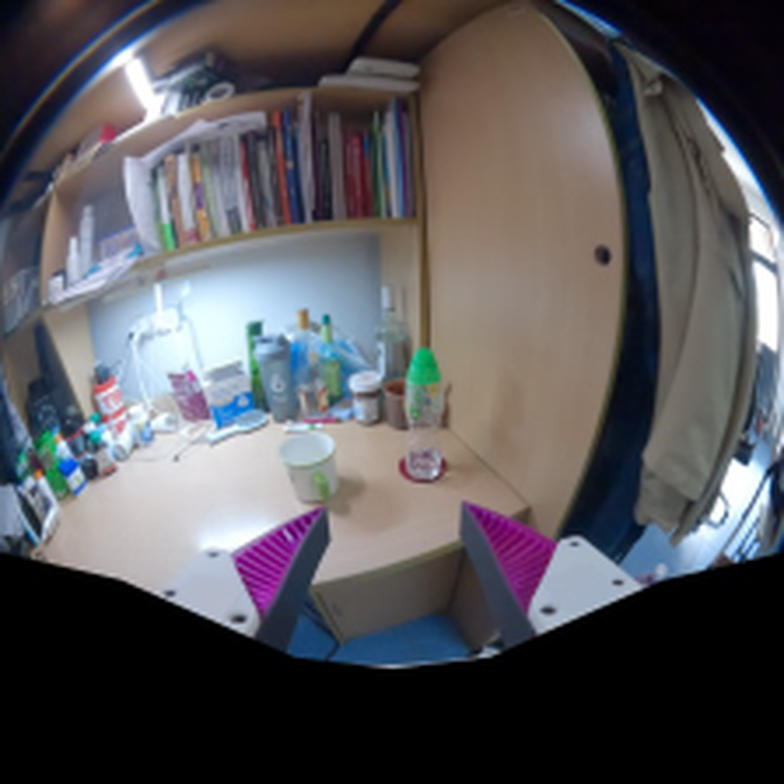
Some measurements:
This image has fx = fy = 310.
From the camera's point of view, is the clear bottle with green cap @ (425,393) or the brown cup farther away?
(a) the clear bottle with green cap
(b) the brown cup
b
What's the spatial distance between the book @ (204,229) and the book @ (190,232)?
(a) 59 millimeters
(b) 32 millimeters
b
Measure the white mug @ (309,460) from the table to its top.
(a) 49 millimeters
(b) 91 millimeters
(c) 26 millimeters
b
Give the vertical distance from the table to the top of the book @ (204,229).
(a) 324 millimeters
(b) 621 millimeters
b
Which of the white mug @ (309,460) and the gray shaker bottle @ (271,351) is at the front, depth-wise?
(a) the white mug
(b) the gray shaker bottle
a
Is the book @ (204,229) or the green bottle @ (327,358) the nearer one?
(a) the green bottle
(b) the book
b
